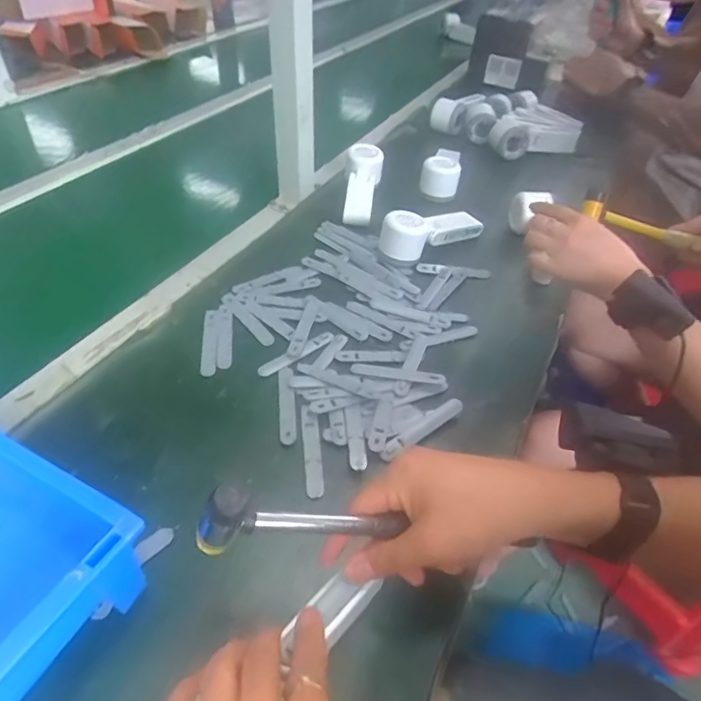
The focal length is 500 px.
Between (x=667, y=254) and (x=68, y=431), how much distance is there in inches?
30.50

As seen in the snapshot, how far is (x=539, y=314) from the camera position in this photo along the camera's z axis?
0.616 m

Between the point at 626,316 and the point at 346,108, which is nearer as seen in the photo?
the point at 626,316

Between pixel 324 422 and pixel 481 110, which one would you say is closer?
pixel 324 422

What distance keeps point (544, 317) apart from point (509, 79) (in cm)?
84.4

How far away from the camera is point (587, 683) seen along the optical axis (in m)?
0.417

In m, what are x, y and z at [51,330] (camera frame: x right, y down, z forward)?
(-0.633, -0.042, 1.066)

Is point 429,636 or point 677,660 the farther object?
point 677,660

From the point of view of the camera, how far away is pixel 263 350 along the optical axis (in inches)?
21.28

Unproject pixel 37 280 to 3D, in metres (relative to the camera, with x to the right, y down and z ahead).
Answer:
(-0.637, -0.143, 1.024)

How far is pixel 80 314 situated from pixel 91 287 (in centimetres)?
6.2

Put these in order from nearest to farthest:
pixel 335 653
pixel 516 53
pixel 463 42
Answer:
pixel 335 653 < pixel 516 53 < pixel 463 42

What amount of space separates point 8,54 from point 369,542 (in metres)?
1.444

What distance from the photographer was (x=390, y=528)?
32.3cm

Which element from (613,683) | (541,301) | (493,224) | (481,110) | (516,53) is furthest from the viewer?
(516,53)

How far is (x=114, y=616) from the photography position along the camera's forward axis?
354mm

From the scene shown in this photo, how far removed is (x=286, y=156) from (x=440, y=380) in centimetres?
43.3

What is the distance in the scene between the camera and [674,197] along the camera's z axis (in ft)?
3.992

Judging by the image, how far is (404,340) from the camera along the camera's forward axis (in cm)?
55.9

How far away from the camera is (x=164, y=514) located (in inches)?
16.00

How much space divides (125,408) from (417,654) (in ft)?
1.068

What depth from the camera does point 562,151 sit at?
3.090 feet

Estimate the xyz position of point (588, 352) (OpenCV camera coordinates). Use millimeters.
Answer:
(417, 4, 881)
